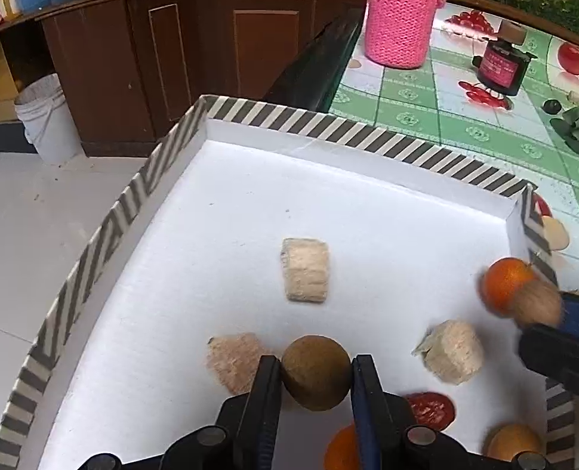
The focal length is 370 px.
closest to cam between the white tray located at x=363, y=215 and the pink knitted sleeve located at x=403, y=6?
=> the white tray
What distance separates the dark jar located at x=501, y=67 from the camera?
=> 347mm
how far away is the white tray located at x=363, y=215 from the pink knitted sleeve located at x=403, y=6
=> 265mm
